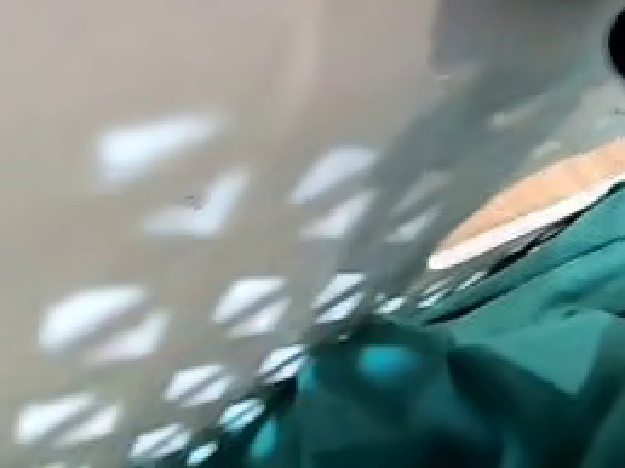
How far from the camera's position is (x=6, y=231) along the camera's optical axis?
6.8 cm

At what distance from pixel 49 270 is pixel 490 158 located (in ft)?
0.226

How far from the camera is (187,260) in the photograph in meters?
0.091

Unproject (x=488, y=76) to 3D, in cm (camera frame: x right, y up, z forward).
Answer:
(2.2, 2.0, 9.3)

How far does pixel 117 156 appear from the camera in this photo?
6.6cm

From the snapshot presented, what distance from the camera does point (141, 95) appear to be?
6.1 centimetres

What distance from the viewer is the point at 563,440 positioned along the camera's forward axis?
129 mm

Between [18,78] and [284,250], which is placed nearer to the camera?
[18,78]

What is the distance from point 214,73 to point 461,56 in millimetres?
34

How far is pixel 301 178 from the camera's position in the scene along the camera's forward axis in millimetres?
88

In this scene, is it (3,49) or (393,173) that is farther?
(393,173)

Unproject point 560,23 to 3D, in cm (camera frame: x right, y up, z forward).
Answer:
(3.1, 2.6, 9.0)

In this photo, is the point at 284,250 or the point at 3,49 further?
the point at 284,250

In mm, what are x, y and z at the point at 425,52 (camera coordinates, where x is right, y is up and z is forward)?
(12, 20, 80)

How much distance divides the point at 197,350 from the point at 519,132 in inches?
2.35

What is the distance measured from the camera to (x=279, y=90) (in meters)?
0.071

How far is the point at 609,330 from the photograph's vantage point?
13.7 cm

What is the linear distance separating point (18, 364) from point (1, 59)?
0.049 metres

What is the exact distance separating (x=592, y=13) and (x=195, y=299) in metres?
0.063

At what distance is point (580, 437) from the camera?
0.415ft
